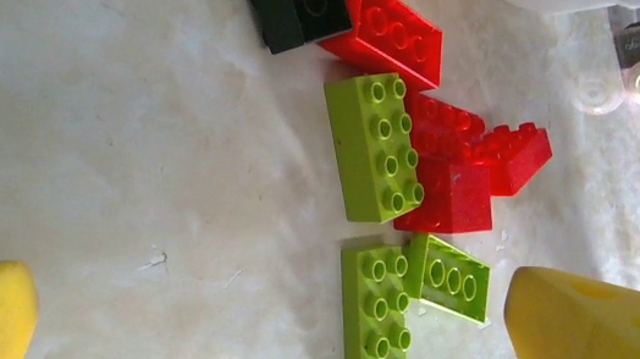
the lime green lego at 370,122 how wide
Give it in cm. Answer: Approximately 3.4 centimeters.
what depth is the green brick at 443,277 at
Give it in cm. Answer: Its depth is about 23.8 centimeters.
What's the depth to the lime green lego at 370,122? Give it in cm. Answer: Roughly 20.7 centimeters.
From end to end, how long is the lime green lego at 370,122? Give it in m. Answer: around 0.063 meters
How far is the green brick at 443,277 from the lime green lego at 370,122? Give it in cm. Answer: 9.5 centimeters
